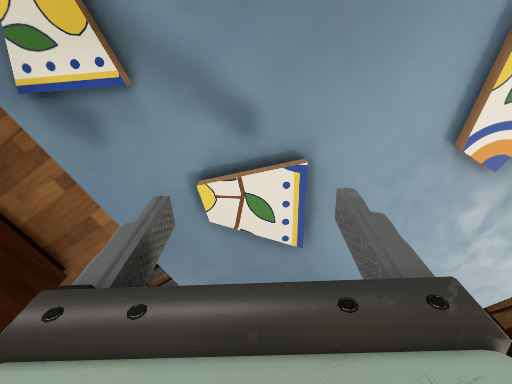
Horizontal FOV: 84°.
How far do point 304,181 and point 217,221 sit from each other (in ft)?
0.233

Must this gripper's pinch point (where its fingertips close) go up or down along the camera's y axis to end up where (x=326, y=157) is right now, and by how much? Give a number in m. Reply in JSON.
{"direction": "up", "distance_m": 0.033}

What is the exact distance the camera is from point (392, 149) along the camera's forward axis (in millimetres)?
199

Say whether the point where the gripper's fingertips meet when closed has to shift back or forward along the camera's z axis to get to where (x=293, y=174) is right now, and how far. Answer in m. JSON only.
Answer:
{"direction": "forward", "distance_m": 0.035}

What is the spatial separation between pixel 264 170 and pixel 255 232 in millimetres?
50

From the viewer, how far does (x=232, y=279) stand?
0.250 metres

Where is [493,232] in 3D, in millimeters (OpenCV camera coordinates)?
(188, 32, 226)

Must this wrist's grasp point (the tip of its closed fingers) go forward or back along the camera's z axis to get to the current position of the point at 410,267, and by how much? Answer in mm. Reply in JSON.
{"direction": "back", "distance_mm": 68}

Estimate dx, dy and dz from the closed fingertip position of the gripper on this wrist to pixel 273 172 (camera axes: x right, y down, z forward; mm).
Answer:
(14, -22, 34)

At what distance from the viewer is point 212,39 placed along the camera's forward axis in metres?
0.172

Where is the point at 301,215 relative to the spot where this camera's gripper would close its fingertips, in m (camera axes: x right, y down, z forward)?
(0.035, 0.009, 0.048)

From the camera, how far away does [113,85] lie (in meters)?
0.175

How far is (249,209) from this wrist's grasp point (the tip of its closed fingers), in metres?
0.047

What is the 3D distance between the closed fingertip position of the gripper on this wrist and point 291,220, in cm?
5.9

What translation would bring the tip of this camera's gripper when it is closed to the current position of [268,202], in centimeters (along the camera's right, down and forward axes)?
(1.1, -0.1, 4.4)

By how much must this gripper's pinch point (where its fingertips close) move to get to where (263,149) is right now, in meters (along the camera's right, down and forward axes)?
(0.007, -0.038, 0.037)

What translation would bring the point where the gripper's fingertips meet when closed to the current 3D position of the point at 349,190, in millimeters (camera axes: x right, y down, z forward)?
(51, -10, -11)

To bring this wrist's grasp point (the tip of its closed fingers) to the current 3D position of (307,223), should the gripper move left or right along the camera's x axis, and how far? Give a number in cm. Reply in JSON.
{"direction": "right", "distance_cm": 4.2}

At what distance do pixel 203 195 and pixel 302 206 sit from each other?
0.072m

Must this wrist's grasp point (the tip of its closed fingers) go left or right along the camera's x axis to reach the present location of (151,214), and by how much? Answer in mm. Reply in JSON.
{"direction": "left", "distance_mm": 50}
